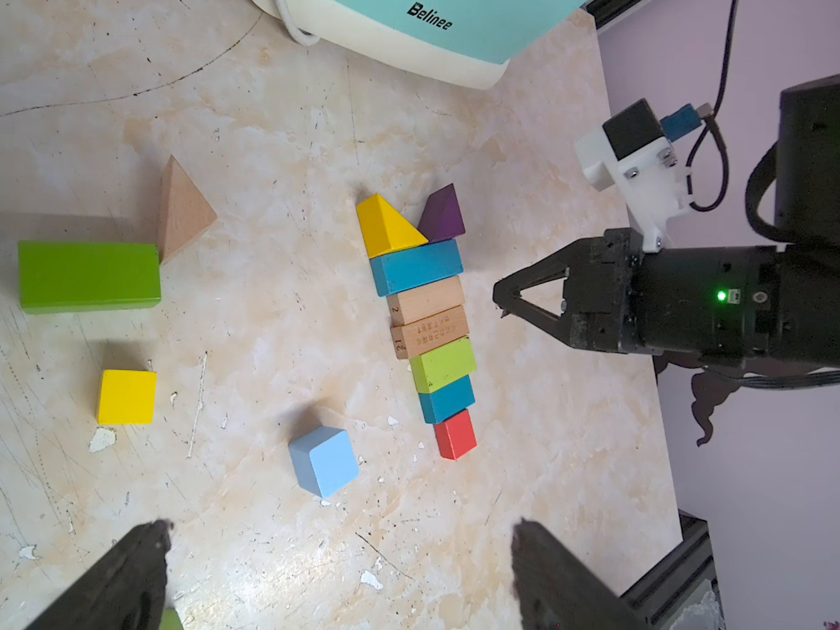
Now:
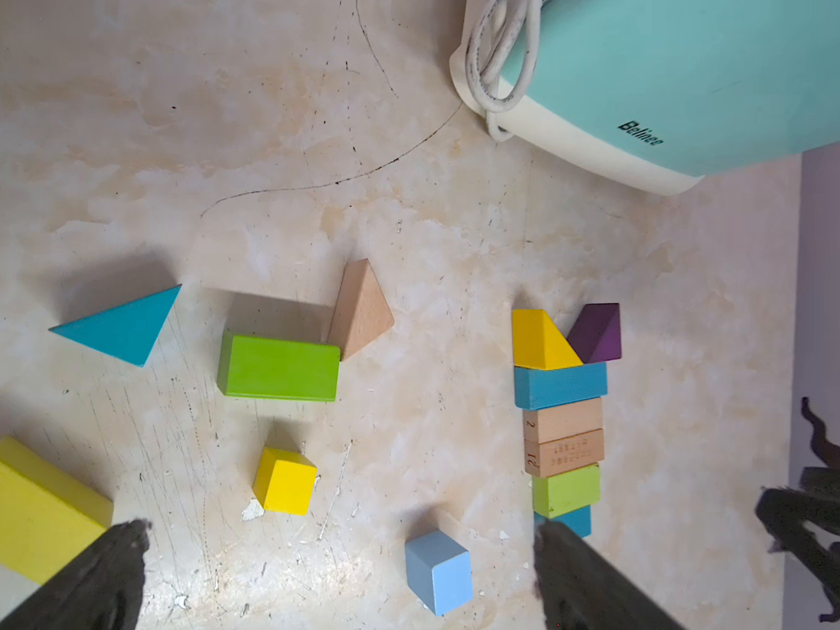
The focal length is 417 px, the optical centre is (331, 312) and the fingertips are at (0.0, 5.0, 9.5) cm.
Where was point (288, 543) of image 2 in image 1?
[152, 467]
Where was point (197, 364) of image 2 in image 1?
out of view
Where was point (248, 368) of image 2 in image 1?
[44, 277]
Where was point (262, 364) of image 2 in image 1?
[61, 271]
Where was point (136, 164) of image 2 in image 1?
out of view
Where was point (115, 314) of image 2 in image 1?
out of view
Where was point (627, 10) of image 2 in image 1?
out of view
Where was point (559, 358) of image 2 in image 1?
[403, 238]
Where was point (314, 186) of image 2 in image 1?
[108, 98]
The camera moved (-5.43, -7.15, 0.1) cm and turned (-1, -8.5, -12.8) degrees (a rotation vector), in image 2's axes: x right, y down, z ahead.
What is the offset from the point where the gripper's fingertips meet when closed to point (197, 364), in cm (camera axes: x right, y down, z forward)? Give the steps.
Match in image 1: out of view, so can't triangulate
Depth ~ 22.7 cm
Right of the camera ~ -7.3 cm
Down from the camera ~ 2.6 cm
Offset = (right, down, depth) - fingertips = (-7.3, 2.6, 22.7) - (0.0, 5.0, 9.5) = (-7.3, -2.4, 13.2) cm
If I closed now, would that point be between the fingertips? no
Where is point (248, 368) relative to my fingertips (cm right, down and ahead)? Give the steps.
Match in image 1: (44, 277)
Lens distortion: small
Corrected for the turn = (44, 277) rotated by (1, 8.5, 12.8) degrees = (140, 222)
Disparity in y = 222 - 368 = -146 px
Pixels from centre = 222 - 312 = -90 px
Depth = (focal length * move down - pixels from centre * move ahead) / disparity = (417 * (-7.15) - (-90) * 0.1) / (-146) = (-2981.55 - (-9)) / (-146) = -2972.55 / (-146) = 20.4 cm
Right of the camera ~ -4.1 cm
Down from the camera ~ 2.5 cm
Offset = (right, down, depth) - fingertips = (-4.1, 2.5, 20.4) - (0.0, 5.0, 9.5) = (-4.1, -2.5, 10.9) cm
If I closed now, would that point be between the fingertips? no
